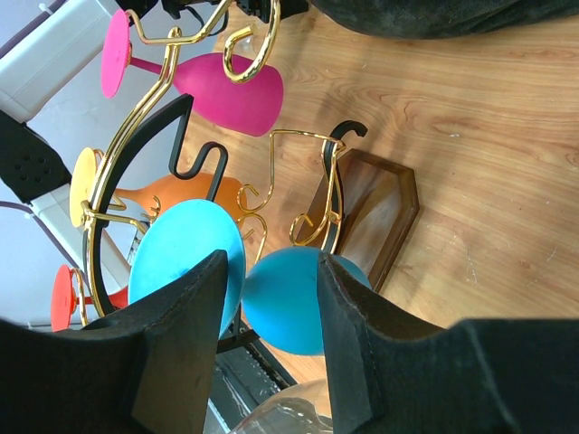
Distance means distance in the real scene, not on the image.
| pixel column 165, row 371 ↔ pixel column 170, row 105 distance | 8.4 in. |
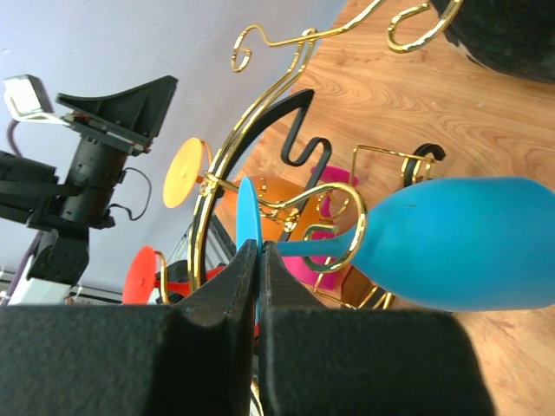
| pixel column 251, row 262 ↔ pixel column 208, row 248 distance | 27.0 in. |
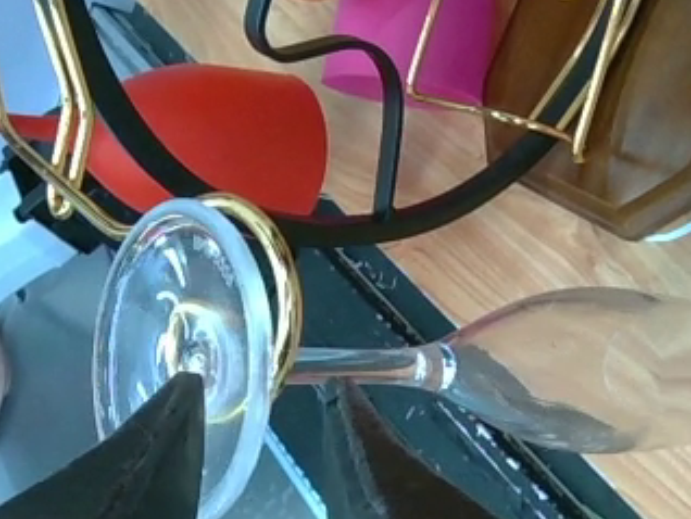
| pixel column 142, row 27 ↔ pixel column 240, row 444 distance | 26.5 in. |
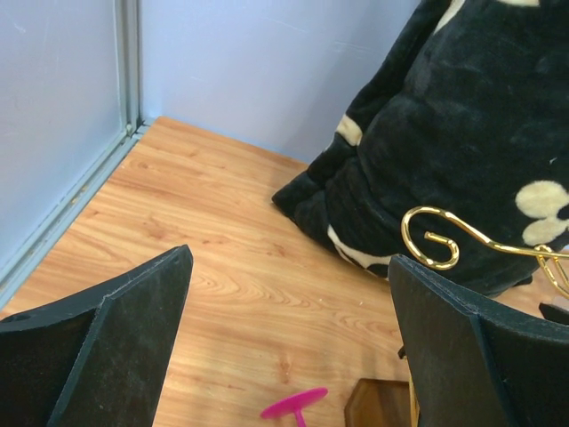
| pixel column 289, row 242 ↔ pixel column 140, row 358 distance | 18.0 in. |
